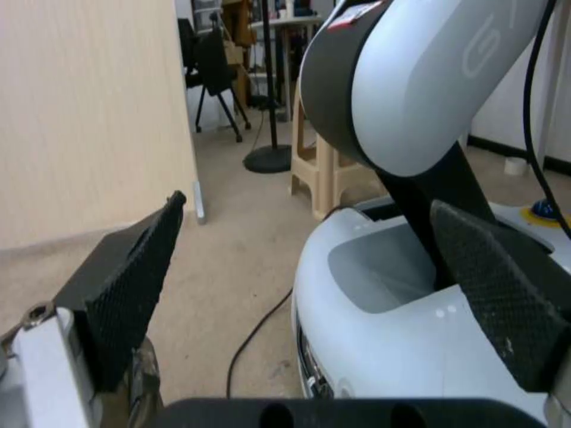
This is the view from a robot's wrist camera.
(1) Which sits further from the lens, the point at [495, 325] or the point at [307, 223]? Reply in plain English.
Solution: Depth comparison of the point at [307, 223] and the point at [495, 325]: the farther is the point at [307, 223].
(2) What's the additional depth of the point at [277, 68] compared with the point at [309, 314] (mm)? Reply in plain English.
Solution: Relative to the camera, the point at [277, 68] is deeper than the point at [309, 314] by 2898 mm.
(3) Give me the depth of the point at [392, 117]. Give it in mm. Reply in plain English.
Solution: The image puts the point at [392, 117] at a depth of 281 mm.
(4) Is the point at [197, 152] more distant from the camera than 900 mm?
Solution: yes
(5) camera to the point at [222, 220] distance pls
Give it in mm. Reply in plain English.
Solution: From the lens, the point at [222, 220] is about 1246 mm away.
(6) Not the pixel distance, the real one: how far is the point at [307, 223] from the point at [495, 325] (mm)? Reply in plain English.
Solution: The straight-line distance between the point at [307, 223] and the point at [495, 325] is 1086 mm.
